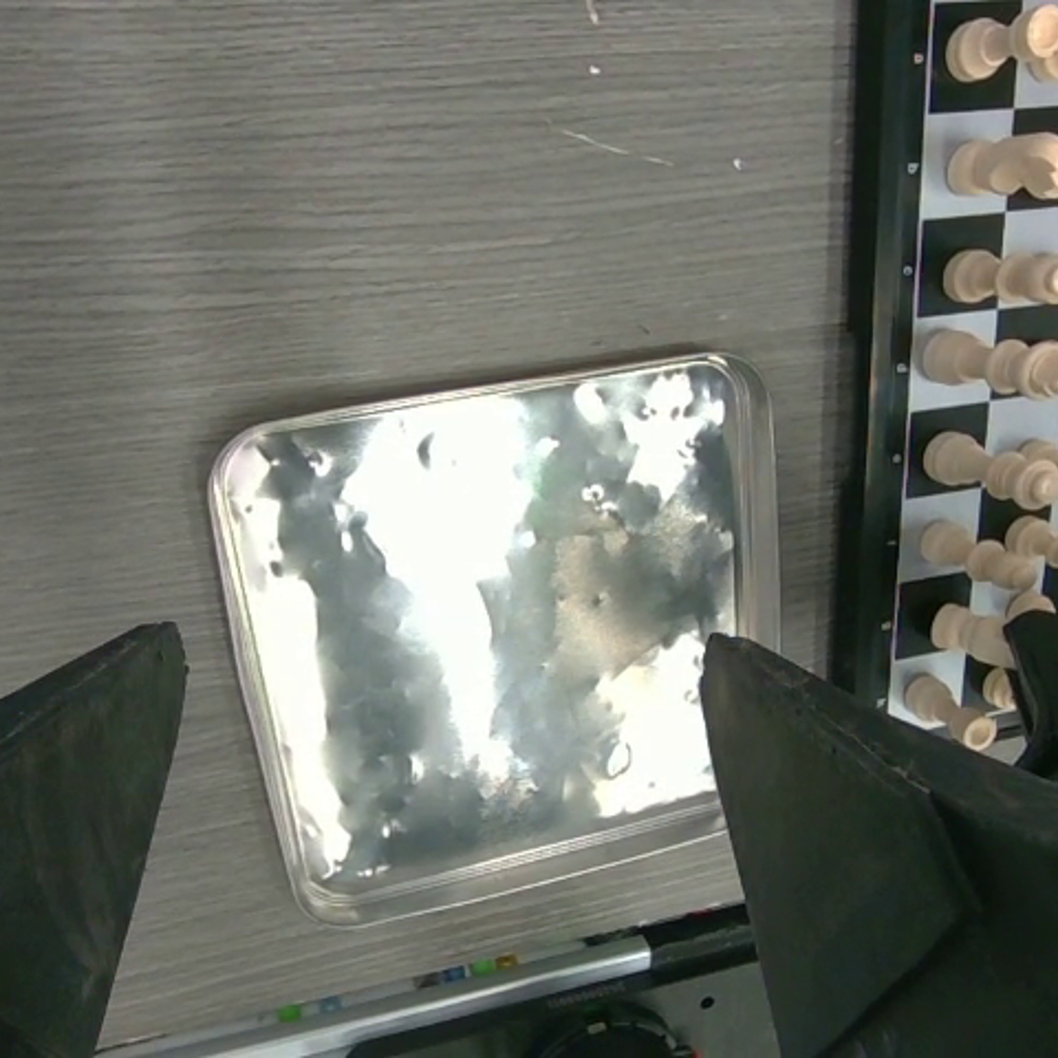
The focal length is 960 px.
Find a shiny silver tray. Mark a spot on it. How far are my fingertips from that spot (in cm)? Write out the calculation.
Where the fingertips would meet: at (435, 648), depth ≈ 14.9 cm
Shiny silver tray: at (499, 541), depth ≈ 32.0 cm
Forward = object depth − fingertip depth = 32.0 − 14.9 = 17.1 cm
Right of the fingertips ≈ 1.8 cm
Down from the fingertips ≈ -1.5 cm
Straight-line distance = √(forward² + right² + down²) = √(17.1² + 1.8² + (-1.5)²) = 17.3 cm
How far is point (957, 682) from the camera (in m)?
0.36
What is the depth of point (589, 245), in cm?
30.1
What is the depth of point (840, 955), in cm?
9.6
